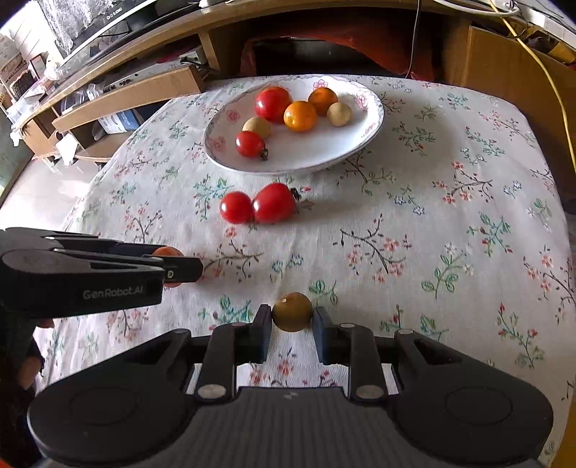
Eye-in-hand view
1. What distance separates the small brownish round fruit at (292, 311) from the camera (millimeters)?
~135 millimeters.
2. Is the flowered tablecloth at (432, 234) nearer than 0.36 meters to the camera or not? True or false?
True.
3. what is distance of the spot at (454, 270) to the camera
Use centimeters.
~16.7 centimeters.
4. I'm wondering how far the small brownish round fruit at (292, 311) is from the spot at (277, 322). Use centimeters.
~1.0 centimeters.
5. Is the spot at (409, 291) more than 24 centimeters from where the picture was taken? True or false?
False.
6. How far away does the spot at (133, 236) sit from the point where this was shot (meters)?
~0.246 meters.
